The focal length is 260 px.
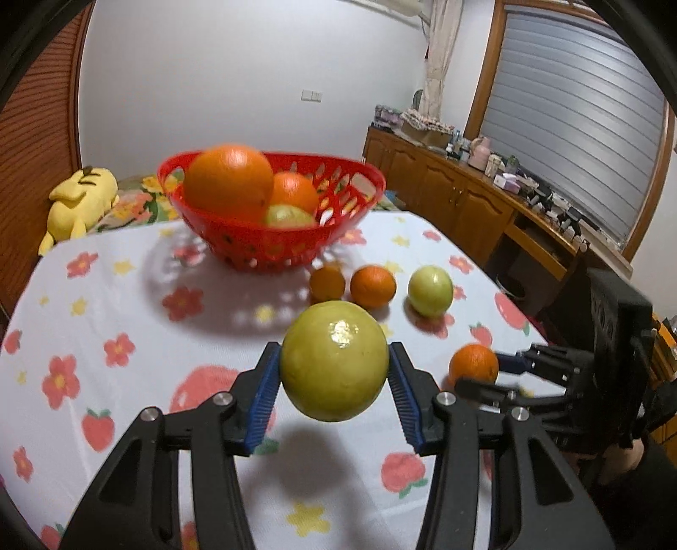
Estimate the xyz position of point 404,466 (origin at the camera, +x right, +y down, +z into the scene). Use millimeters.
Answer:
(48, 132, 146)

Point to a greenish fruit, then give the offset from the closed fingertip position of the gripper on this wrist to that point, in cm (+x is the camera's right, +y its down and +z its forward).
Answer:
[290,215], offset (-4.3, -9.5, 10.6)

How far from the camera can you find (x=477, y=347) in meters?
0.188

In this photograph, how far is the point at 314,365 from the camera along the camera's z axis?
91 mm

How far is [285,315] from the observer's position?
0.235 meters

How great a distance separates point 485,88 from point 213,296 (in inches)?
87.55

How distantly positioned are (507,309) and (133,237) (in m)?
0.529

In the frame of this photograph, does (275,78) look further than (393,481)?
Yes

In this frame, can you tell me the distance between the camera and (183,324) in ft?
0.653

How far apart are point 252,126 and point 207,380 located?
2077 mm

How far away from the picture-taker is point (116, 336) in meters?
0.165

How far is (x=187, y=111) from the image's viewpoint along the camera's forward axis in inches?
54.40

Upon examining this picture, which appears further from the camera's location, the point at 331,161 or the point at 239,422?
the point at 331,161

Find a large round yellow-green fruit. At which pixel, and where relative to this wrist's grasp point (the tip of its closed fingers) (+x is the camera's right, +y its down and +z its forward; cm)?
[334,359], offset (0.0, -0.6, -3.9)

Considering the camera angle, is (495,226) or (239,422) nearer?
(239,422)

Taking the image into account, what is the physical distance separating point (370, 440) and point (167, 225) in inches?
13.92

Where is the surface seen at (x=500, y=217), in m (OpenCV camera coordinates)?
(0.884, -0.340, 1.167)

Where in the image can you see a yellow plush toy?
(81, 203)

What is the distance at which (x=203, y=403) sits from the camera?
7.1 cm

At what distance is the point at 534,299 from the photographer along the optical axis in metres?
1.347
